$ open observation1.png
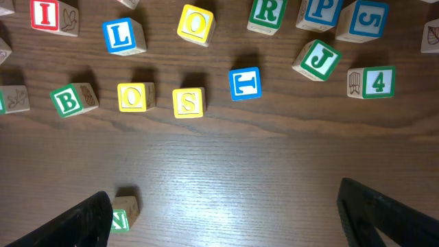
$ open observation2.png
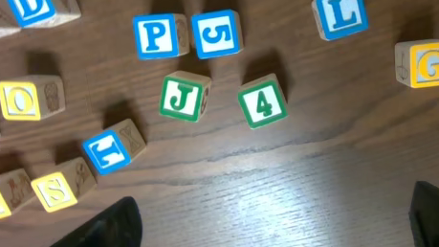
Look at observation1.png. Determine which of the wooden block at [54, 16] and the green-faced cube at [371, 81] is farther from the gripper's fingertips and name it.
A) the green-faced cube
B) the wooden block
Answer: B
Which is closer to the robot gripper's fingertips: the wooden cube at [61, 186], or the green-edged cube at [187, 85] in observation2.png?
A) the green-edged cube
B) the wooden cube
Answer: A
